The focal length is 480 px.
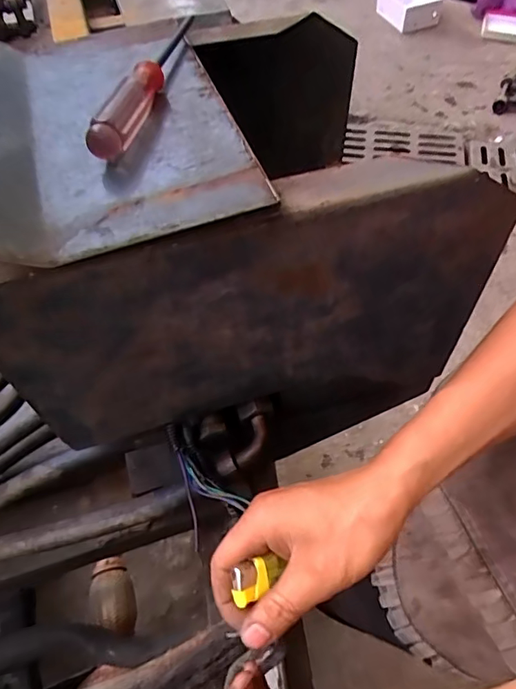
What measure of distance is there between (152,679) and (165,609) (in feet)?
2.291

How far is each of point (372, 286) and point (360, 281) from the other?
0.014 meters

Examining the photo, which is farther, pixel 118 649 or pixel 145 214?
pixel 118 649

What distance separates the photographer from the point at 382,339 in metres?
0.397

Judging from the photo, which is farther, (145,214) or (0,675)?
(0,675)

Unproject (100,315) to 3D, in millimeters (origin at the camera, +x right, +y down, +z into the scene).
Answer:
(-90, -16, 273)

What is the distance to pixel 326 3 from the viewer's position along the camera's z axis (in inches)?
95.62

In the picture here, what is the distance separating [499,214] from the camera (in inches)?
12.30

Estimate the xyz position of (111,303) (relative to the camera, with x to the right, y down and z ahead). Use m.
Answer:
(-0.082, -0.023, 0.269)

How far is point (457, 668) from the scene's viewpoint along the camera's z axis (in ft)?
1.639

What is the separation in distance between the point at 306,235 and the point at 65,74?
0.239 metres

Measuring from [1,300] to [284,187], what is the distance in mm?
163

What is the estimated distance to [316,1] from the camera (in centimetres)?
241.8

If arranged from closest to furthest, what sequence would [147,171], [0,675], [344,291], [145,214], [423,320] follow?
[145,214], [147,171], [344,291], [423,320], [0,675]

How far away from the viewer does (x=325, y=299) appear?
330 mm

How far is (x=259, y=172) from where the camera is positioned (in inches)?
10.54

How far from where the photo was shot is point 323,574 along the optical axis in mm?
272

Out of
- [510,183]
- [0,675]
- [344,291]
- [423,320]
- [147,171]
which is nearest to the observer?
[147,171]

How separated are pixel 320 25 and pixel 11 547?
21.16 inches

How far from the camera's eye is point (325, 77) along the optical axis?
47.2 centimetres

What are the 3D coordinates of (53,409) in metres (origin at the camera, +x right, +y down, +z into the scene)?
(-0.140, 0.045, 0.330)

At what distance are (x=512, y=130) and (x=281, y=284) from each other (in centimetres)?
231.9

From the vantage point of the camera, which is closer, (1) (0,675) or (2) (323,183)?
(2) (323,183)
